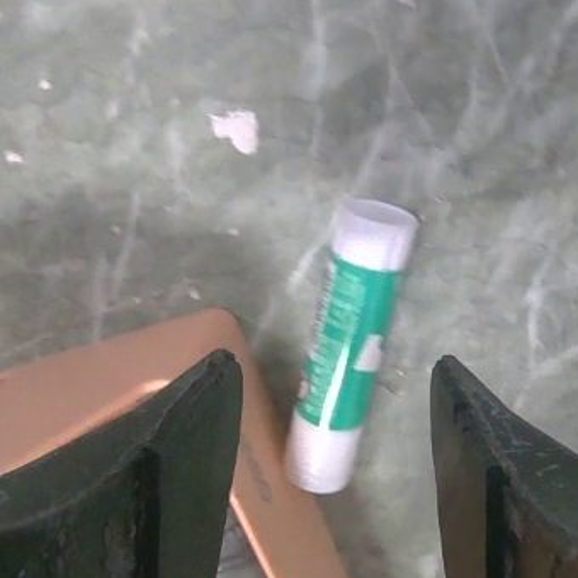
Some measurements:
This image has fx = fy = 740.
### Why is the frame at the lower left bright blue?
The frame at the lower left isn't blue; it's an orange-brown, copper-like colour.

### What would you say the width of the green-and-white stick at [347, 340] is?
18 millimeters

### Roughly how long would you say the green-and-white stick at [347, 340] is?
82 millimeters

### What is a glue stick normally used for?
It is normally used for sticking paper and other light materials together.

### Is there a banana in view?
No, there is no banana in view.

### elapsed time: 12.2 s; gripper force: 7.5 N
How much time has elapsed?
The elapsed time is 12.2 s.

